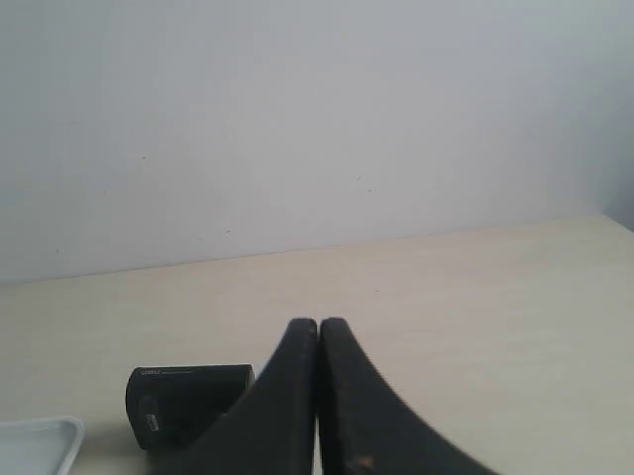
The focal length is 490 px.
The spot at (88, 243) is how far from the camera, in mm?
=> 688 mm
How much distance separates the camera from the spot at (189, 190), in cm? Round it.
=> 66 cm
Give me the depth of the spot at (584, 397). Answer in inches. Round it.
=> 16 in
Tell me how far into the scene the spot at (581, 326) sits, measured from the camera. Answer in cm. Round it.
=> 49 cm
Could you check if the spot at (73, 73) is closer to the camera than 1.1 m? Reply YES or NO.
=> YES
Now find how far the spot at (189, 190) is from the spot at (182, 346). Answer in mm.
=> 228 mm
